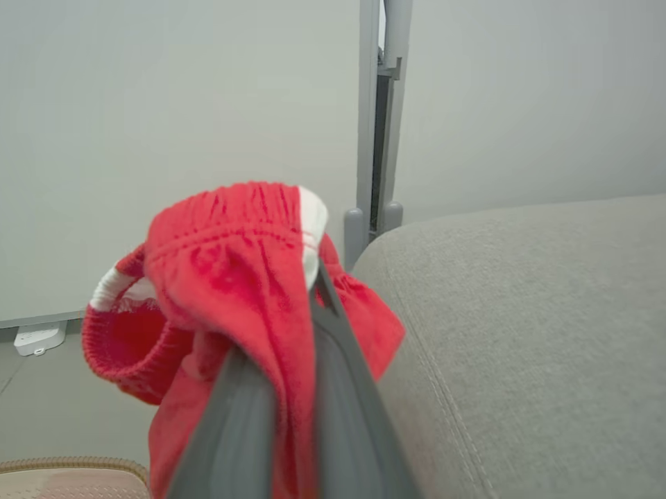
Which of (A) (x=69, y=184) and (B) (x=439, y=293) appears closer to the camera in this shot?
(B) (x=439, y=293)

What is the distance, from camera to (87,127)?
1.598 ft

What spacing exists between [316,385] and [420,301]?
0.841ft

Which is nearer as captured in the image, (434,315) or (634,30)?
(434,315)

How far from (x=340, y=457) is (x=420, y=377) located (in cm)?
22.5

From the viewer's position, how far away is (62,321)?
27.68 inches

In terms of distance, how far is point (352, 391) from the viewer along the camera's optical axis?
0.061 m

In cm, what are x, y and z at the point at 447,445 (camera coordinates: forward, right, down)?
(21.8, 7.1, 12.3)

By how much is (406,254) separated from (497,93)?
426mm

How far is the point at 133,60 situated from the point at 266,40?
196 mm

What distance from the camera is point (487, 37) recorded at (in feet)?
1.825

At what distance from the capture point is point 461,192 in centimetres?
71.4

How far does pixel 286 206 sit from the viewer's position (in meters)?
0.079

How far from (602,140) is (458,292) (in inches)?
25.63

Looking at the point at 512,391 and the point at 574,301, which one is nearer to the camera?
the point at 512,391

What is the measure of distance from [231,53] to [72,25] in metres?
0.218

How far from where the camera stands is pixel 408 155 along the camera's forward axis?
64.5cm

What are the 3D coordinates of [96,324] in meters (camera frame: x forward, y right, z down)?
(0.129, -0.097, 0.031)

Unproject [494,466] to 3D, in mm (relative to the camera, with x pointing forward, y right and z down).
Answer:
(196, 90, 122)

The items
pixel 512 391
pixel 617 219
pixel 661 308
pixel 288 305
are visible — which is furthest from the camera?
pixel 617 219

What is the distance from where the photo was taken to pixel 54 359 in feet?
2.148

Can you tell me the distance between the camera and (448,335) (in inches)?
10.66

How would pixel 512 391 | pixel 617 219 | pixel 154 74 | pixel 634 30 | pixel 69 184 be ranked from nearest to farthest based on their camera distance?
pixel 512 391
pixel 617 219
pixel 154 74
pixel 69 184
pixel 634 30
